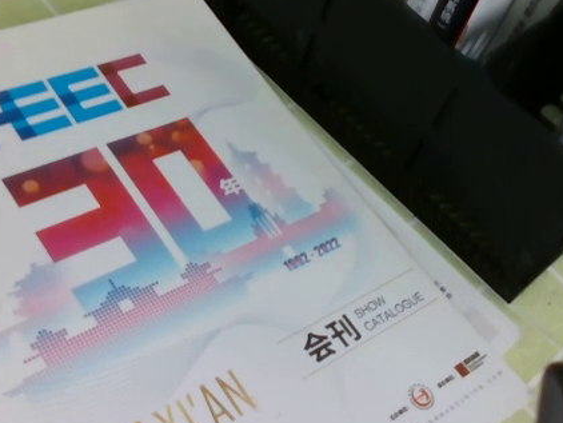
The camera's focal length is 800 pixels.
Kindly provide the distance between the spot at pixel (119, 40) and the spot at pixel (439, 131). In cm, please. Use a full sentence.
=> The distance separating the spot at pixel (119, 40) and the spot at pixel (439, 131) is roughly 17.6 cm.
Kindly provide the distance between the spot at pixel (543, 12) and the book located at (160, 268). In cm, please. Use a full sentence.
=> The distance separating the spot at pixel (543, 12) and the book located at (160, 268) is roughly 21.8 cm.
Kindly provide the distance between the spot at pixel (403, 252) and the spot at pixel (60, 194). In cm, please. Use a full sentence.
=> The distance separating the spot at pixel (403, 252) and the spot at pixel (60, 194) is roughly 16.4 cm.
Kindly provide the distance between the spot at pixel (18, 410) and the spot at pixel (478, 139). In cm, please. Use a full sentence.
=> The distance separating the spot at pixel (18, 410) and the spot at pixel (478, 139) is roughly 22.3 cm.
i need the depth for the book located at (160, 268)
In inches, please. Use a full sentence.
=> The distance from the camera to the book located at (160, 268) is 13.9 in.
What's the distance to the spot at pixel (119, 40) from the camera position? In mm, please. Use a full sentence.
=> The estimated depth of the spot at pixel (119, 40) from the camera is 428 mm.
